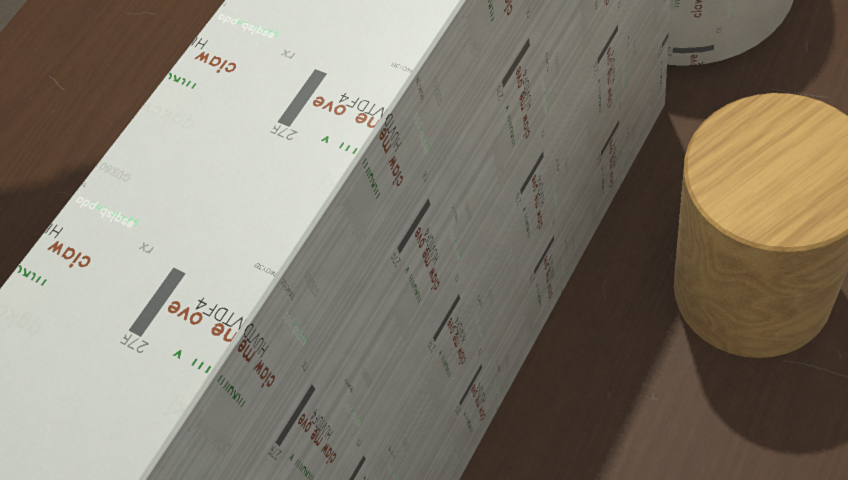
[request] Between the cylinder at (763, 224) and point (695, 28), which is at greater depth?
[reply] point (695, 28)
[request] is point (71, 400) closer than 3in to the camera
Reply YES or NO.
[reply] NO
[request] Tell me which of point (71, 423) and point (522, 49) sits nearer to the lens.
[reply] point (71, 423)
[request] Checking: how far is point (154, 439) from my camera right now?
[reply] roughly 7.1in
